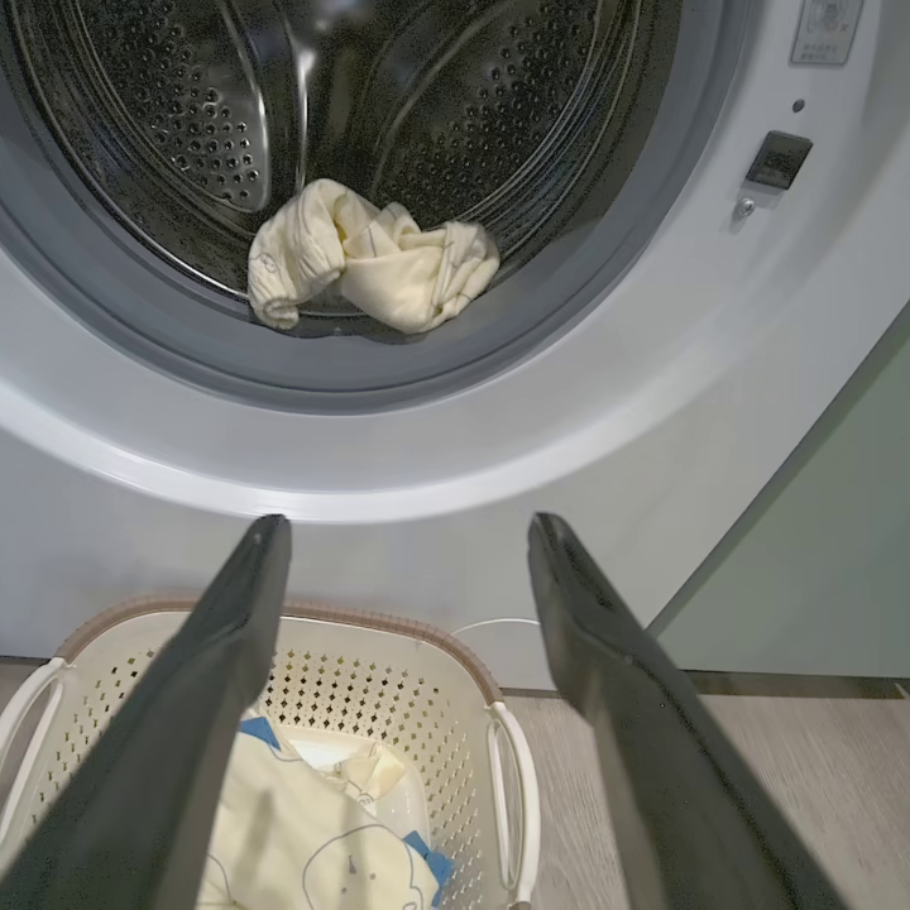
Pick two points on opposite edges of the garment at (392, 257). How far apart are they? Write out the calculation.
Actual size ≈ 14.4 cm
Edges: (251, 253), (498, 260)
Apparent size = √((498 - 251)² + (260 - 253)²) = 247 px
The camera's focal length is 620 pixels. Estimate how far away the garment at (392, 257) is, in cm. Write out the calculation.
Depth = focal length × actual size / apparent size = 620 × 14.4 / 247 = 36.1 cm
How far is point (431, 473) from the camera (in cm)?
38.4
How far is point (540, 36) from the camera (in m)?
0.276
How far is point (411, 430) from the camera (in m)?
0.365
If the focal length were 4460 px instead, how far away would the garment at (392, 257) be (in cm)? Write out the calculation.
Depth = focal length × actual size / apparent size = 4460 × 14.4 / 247 = 260.0 cm
